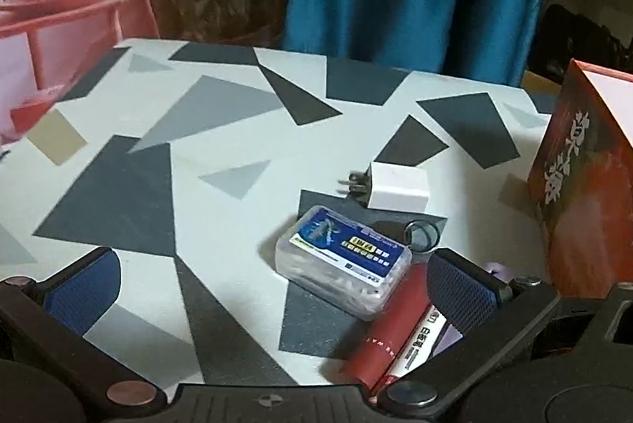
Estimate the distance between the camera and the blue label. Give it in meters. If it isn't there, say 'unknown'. About 0.277 meters.
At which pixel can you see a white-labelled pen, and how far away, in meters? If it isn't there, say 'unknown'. (423,338), 0.244 meters
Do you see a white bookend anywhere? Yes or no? No.
